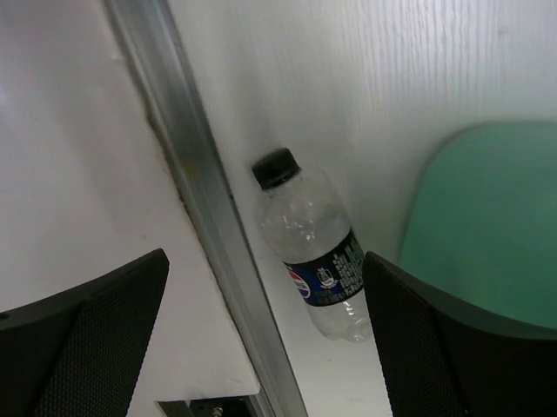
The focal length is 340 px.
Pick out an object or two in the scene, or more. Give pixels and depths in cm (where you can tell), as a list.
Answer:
- straight aluminium rail (201, 200): 28.1 cm
- white table (287, 70): 22.9 cm
- tall green plastic bin (487, 218)

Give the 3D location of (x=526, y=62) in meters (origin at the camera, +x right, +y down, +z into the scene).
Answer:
(0.157, -0.096, 0.214)

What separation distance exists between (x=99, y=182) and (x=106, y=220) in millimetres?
35

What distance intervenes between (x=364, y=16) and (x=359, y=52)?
0.02 m

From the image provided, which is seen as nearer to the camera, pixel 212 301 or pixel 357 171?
pixel 357 171

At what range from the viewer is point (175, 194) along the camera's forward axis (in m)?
0.28

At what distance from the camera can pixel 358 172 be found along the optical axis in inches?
10.12

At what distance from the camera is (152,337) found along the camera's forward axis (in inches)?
14.12

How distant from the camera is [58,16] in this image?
221 millimetres

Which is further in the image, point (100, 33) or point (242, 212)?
point (242, 212)

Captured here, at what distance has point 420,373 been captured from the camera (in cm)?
8.6

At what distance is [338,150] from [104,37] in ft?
0.58

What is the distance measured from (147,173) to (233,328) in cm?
17.5

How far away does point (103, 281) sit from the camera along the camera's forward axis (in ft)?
0.33

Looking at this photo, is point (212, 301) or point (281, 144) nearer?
point (281, 144)

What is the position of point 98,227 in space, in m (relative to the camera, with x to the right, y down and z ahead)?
(-0.158, 0.012, 0.297)

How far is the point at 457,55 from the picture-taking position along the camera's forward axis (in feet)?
0.71

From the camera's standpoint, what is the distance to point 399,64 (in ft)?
0.72
